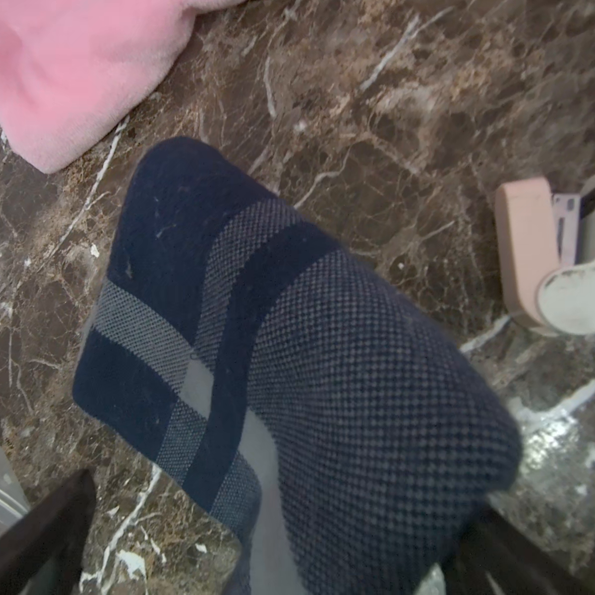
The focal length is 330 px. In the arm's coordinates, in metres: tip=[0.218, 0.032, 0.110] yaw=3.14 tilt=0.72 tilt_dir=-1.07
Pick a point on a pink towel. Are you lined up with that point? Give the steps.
Pink towel: at (72, 60)
Where the gripper would land if it went straight down: (330, 423)
Error right in the picture ≈ -0.159 m
Error up in the picture ≈ 0.220 m
Picture right, in the arm's axes = (cos(yaw), sin(yaw)) = (cos(3.14), sin(3.14)) = (-1.000, 0.002)
Picture up, in the arm's axes = (-sin(yaw), cos(yaw)) = (-0.002, -1.000)
Move = error right × picture right + error up × picture up = -0.159 × (-1.000, 0.002) + 0.220 × (-0.002, -1.000) = (0.159, -0.220) m
Goal = tip + move = (0.218, 0.032) + (0.159, -0.220) = (0.377, -0.188) m
Distance to move = √(0.159² + (-0.220)²) = 0.271 m
Lined up (within 0.02 m)? 0.271 ≥ 0.02, so no
